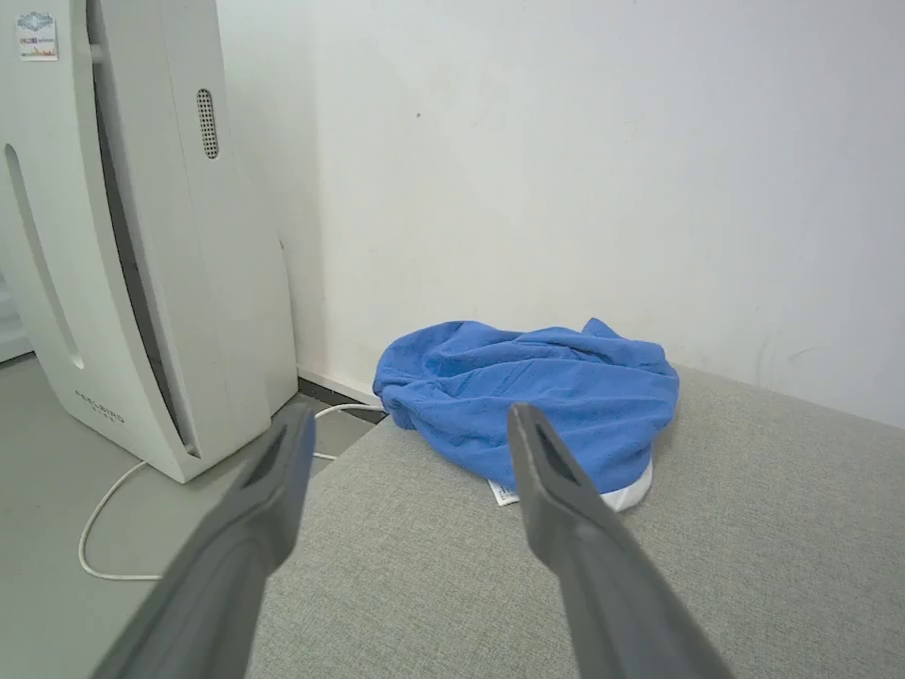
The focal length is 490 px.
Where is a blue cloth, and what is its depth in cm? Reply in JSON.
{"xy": [464, 368], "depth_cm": 45.1}
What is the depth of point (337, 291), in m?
0.981
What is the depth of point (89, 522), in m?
0.803
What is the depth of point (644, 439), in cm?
32.7
